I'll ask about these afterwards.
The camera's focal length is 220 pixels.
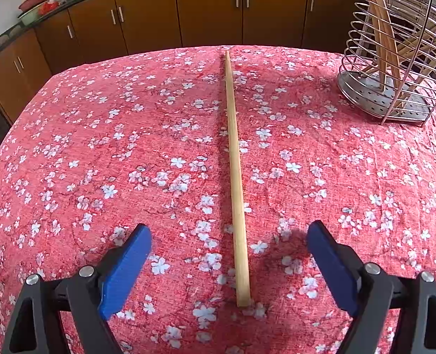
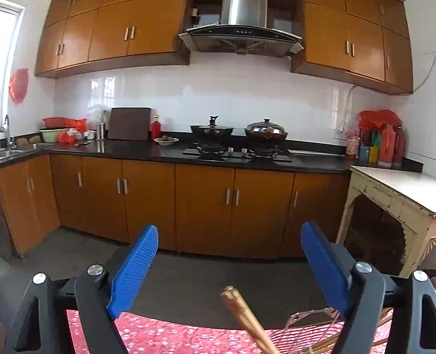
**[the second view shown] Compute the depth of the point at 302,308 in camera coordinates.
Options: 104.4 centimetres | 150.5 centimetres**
104.4 centimetres

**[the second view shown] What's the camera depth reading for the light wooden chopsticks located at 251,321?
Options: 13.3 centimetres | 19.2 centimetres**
19.2 centimetres

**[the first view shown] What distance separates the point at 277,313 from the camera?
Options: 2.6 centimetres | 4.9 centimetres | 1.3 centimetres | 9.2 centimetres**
9.2 centimetres

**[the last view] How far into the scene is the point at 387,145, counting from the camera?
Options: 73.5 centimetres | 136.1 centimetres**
136.1 centimetres

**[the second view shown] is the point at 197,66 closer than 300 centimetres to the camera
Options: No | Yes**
Yes

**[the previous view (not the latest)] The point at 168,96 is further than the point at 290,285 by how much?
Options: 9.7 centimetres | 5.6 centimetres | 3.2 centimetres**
9.7 centimetres

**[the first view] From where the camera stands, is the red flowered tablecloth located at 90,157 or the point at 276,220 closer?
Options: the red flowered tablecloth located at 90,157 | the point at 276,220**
the point at 276,220

